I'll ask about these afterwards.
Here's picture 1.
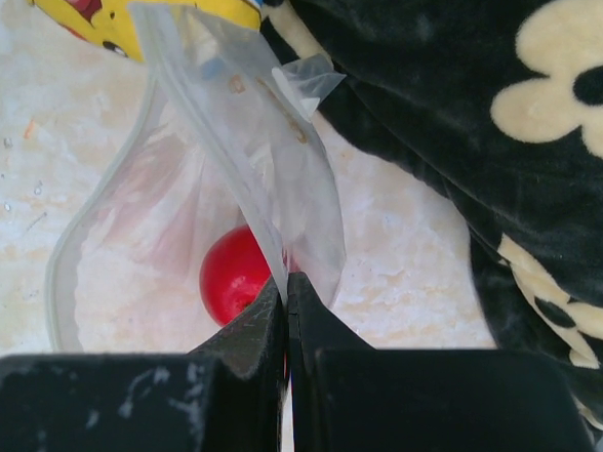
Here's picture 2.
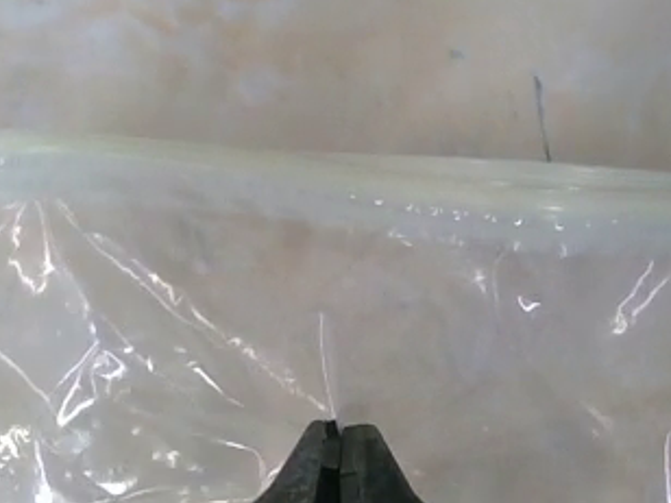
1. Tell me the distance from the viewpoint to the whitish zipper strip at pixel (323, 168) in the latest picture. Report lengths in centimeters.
16.8 centimetres
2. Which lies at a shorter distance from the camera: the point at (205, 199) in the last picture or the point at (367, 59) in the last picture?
the point at (205, 199) in the last picture
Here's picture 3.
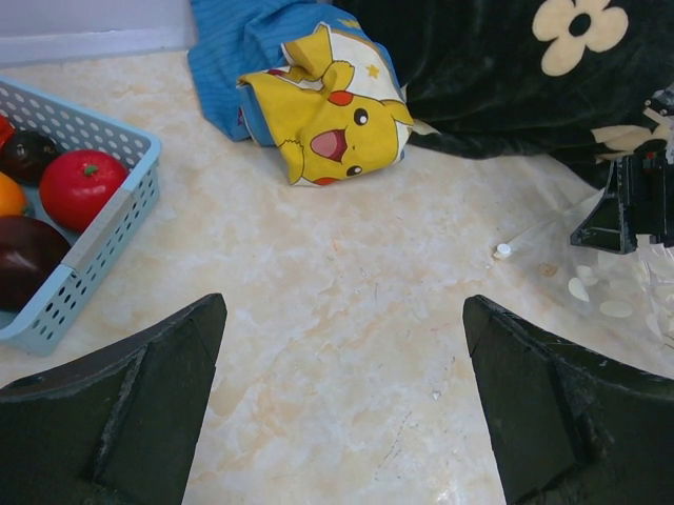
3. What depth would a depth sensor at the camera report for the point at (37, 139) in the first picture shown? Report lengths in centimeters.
29.6 centimetres
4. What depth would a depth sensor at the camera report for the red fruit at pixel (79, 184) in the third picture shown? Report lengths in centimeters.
34.8 centimetres
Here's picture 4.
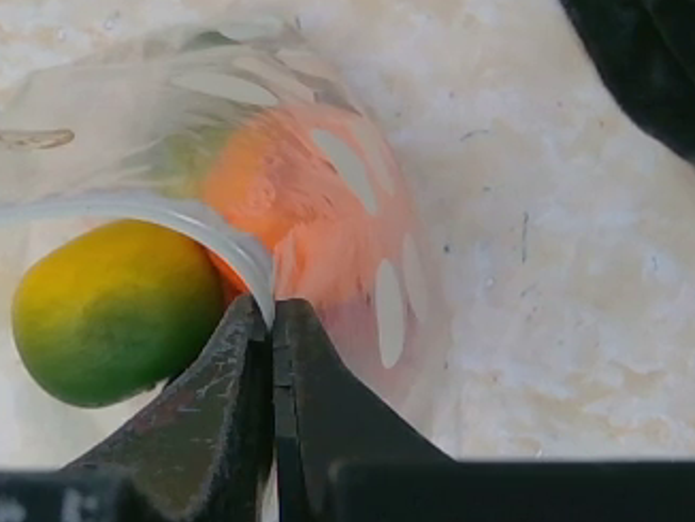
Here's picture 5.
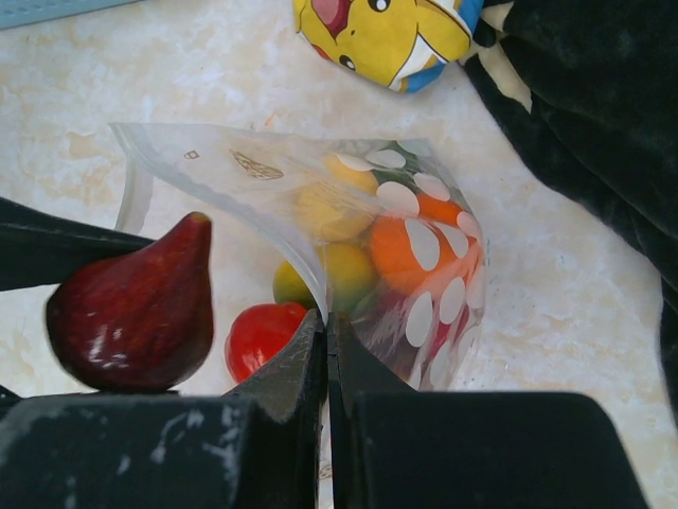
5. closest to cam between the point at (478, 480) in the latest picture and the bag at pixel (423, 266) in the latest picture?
the point at (478, 480) in the latest picture
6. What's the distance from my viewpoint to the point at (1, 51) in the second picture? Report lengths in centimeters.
24.8 centimetres
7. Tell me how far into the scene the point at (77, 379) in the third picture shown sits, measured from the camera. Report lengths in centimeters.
7.6 centimetres
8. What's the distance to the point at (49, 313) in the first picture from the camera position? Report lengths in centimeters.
30.4 centimetres
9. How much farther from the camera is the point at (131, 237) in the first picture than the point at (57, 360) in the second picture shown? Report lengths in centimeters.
13.7 centimetres
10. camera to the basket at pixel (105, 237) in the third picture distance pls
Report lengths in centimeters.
33.4 centimetres
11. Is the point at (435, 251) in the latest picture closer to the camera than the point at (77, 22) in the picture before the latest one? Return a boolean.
true
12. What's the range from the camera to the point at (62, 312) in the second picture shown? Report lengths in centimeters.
18.1 centimetres
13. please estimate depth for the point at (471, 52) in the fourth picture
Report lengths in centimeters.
41.3 centimetres
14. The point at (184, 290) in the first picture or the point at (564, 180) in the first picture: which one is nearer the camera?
the point at (564, 180) in the first picture
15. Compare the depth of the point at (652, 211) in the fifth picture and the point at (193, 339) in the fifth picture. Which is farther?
the point at (652, 211) in the fifth picture
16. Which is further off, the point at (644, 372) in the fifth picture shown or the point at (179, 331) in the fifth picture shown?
the point at (644, 372) in the fifth picture shown
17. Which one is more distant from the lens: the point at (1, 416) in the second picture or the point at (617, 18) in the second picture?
the point at (617, 18) in the second picture
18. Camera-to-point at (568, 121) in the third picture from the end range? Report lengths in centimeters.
52.0 centimetres
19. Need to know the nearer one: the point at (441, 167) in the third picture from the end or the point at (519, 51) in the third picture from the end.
the point at (519, 51) in the third picture from the end
